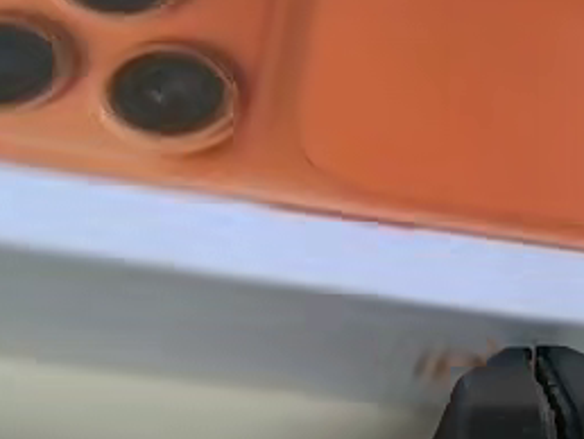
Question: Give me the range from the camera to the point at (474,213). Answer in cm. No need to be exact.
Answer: 9 cm

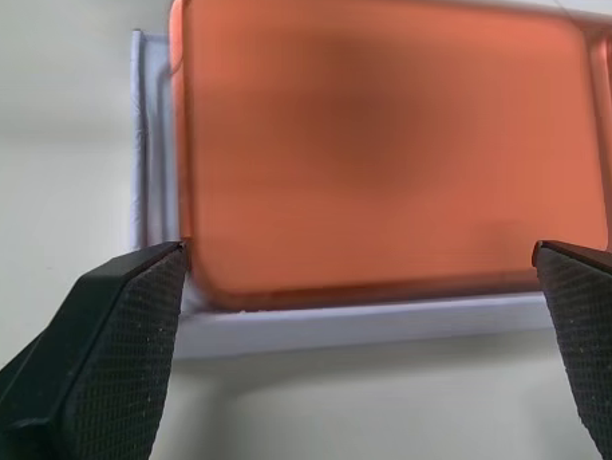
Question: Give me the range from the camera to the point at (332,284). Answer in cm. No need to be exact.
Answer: 11 cm

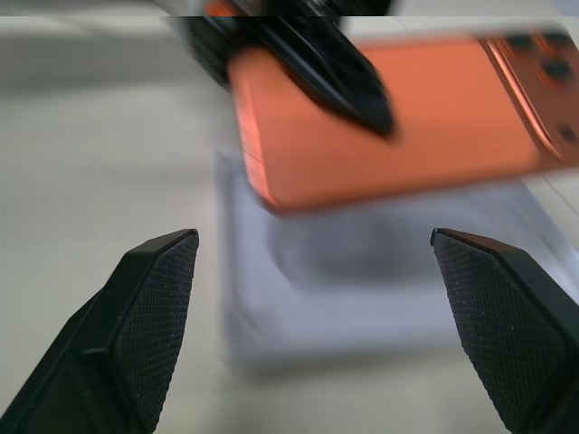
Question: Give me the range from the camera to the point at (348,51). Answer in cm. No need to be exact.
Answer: 14 cm

